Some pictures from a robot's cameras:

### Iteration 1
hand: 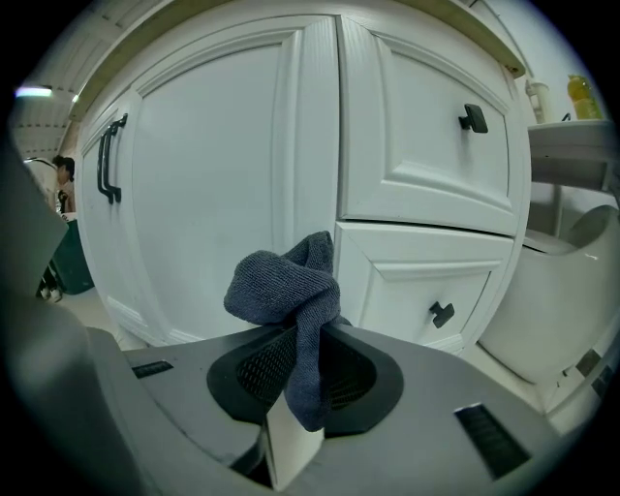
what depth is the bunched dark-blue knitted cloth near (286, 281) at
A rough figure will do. 0.09 m
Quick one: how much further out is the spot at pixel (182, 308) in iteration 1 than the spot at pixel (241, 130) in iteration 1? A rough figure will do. 0.06 m
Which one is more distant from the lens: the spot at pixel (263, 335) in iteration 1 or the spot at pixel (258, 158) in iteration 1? the spot at pixel (258, 158) in iteration 1

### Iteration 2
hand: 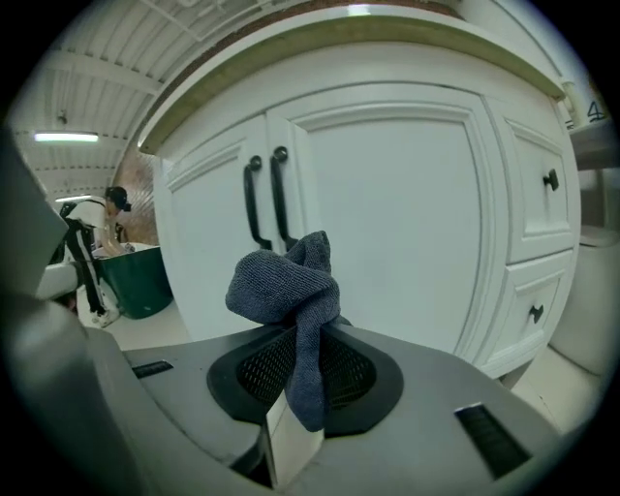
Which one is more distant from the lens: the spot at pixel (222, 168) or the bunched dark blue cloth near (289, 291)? the spot at pixel (222, 168)
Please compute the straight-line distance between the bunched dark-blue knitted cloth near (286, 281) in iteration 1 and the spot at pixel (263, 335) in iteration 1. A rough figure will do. 0.04 m

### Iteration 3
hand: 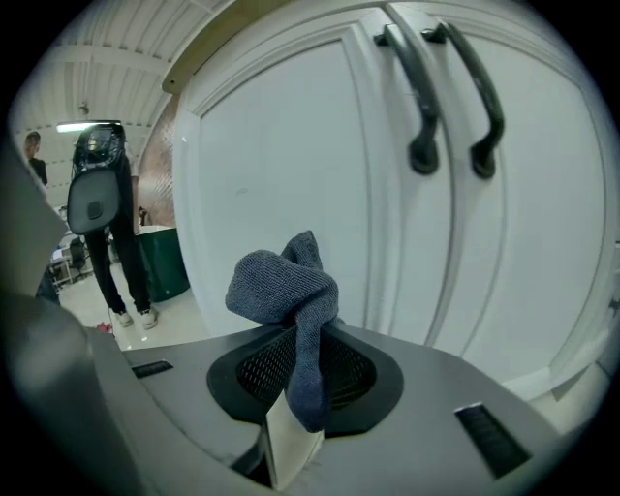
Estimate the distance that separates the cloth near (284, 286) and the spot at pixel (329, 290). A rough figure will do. 0.03 m
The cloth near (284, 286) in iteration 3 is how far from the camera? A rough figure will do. 0.09 m
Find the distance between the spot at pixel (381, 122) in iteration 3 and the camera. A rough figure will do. 0.07 m
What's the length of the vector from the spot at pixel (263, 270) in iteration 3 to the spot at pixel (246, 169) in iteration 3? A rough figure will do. 0.10 m
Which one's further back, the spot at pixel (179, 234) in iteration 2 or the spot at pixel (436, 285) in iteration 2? the spot at pixel (179, 234) in iteration 2
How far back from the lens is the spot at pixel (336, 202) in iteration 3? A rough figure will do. 0.10 m
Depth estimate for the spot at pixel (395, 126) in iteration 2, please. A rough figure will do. 0.12 m
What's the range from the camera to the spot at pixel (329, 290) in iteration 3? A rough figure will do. 0.10 m
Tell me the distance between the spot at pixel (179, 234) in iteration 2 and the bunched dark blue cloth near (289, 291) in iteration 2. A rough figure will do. 0.31 m
